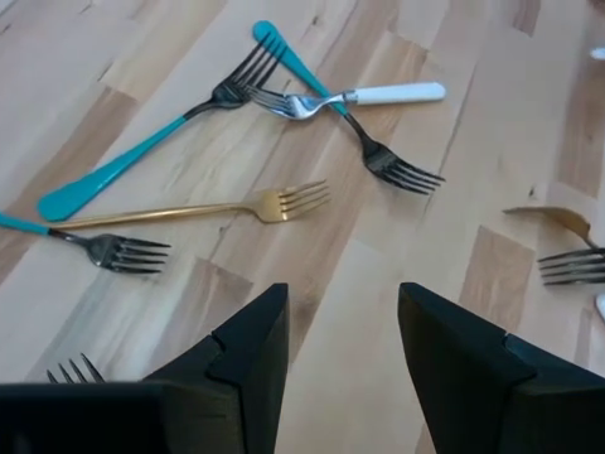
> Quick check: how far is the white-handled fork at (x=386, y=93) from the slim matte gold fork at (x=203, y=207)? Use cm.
Somewhere around 17.2 centimetres.
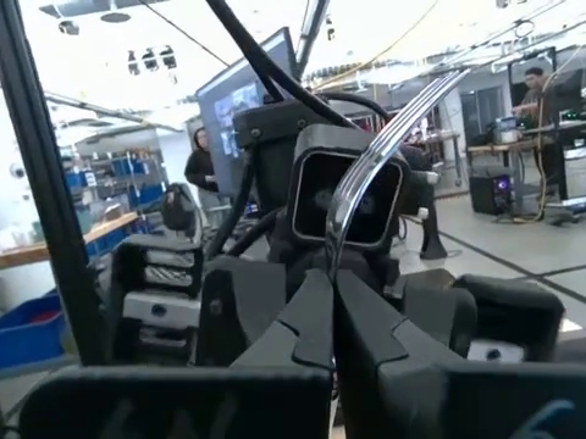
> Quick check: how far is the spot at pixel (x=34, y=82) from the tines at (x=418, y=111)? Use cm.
Somewhere around 53.8 centimetres.
